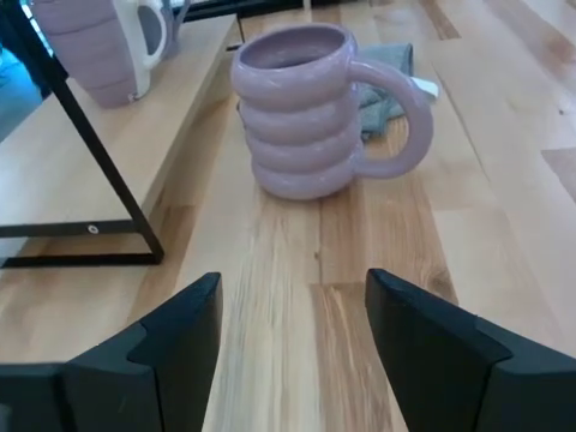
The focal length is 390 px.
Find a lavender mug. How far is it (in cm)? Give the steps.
Pixel: (298, 67)
Opposite edges: (245, 127), (414, 85)
Size in pixels = sqrt((414 - 245)**2 + (127 - 85)**2) = 174 px
Physical size ~ 10.9 cm
Depth = focal length * physical size / size in pixels = 390 * 10.9 / 174 = 24.4 cm
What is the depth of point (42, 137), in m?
0.374
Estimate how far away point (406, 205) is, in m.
0.280
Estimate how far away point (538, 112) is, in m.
0.326
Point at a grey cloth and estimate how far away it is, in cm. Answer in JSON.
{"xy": [378, 107], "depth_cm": 35.5}
